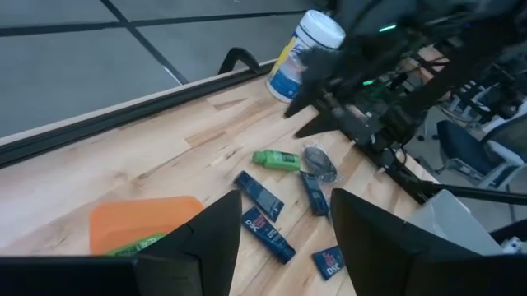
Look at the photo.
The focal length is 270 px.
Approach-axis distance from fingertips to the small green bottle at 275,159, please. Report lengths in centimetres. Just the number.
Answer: 40
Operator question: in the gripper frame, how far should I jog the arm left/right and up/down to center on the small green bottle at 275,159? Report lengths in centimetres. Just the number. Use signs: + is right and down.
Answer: [1, 14]
